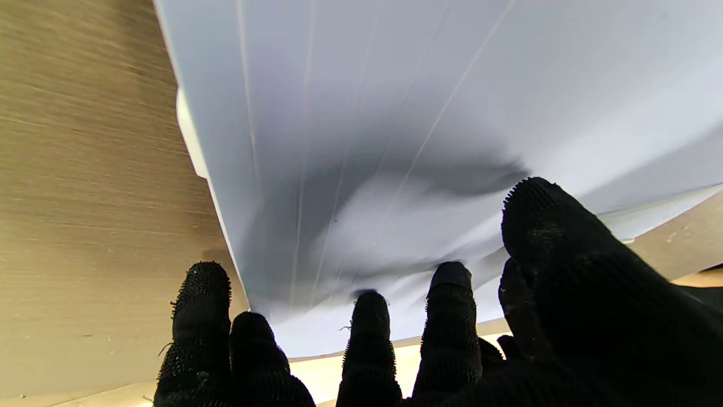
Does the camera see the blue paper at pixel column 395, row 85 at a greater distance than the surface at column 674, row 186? Nope
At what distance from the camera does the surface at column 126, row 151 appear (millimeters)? 88 millimeters
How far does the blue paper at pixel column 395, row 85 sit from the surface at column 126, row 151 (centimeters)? 7.7 centimeters
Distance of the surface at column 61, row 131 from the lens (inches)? 3.1 inches
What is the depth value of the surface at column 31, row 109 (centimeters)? 7.2 centimeters
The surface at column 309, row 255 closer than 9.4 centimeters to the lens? Nope
